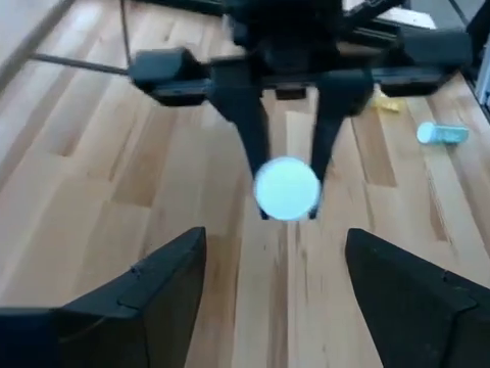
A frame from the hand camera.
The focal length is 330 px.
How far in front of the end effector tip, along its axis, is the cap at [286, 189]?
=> 4.7 cm
